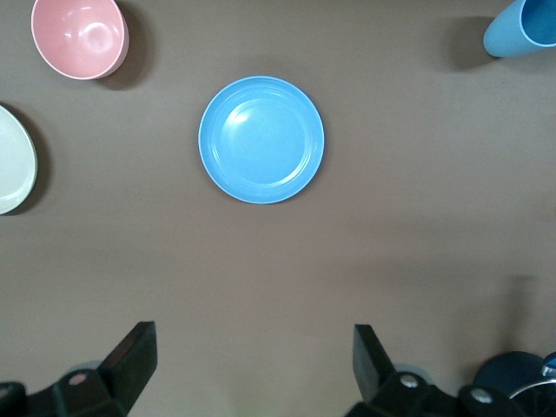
Prompt: If the blue cup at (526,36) were pushed directly away from the centre of the photo, which way would it move in the image, left or right? Return JSON.
Response: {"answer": "right"}

Prompt: Suppose the image is mirrored across its vertical midline. Is the blue cup then right or left of centre? Return JSON.
Response: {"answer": "left"}

Prompt: Hit the pink bowl at (80,35) sideways toward the farthest side edge of the frame. Which way is that, left or right? Return JSON.
Response: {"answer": "right"}

